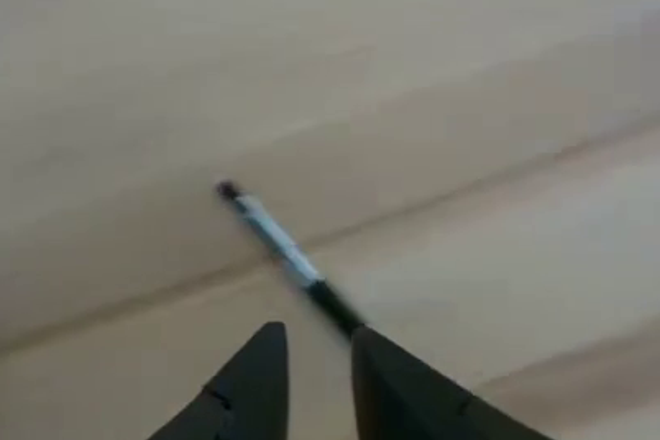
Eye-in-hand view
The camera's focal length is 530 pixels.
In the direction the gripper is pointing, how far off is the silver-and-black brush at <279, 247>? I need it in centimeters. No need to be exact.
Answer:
4 cm.
